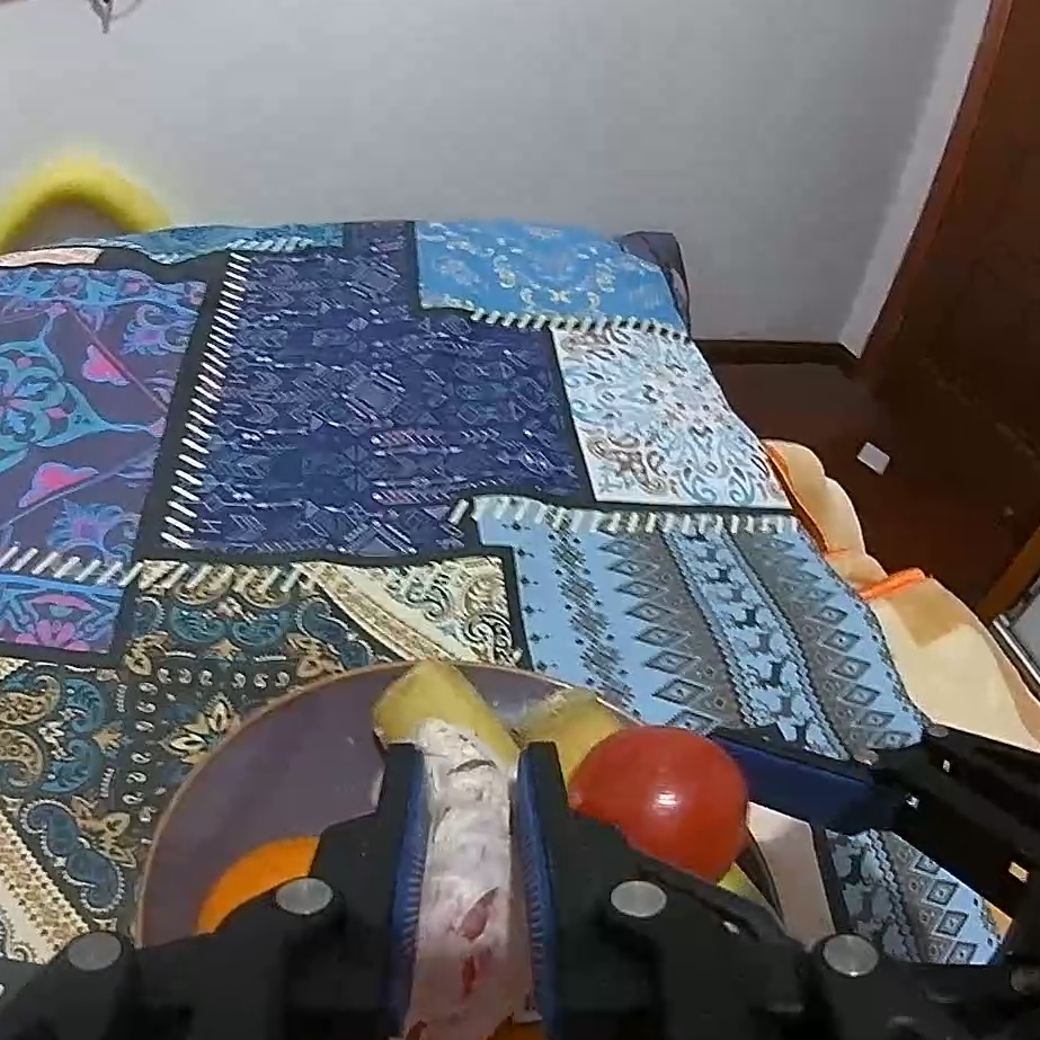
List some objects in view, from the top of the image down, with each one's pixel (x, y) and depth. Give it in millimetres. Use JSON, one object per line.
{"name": "yellow-green fruit", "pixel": [432, 690], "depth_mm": 216}
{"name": "yellow-green fruit", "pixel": [575, 721], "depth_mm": 216}
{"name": "orange fruit", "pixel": [269, 865], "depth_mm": 143}

